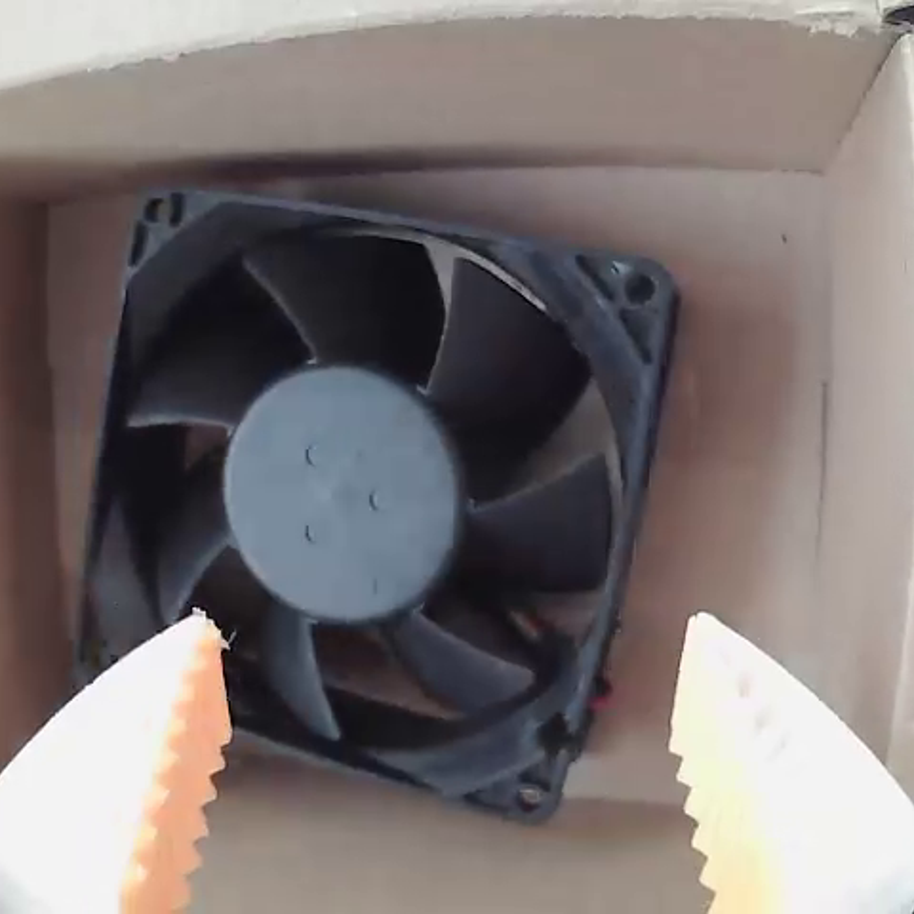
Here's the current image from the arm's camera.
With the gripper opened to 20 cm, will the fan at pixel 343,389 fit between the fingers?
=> Yes
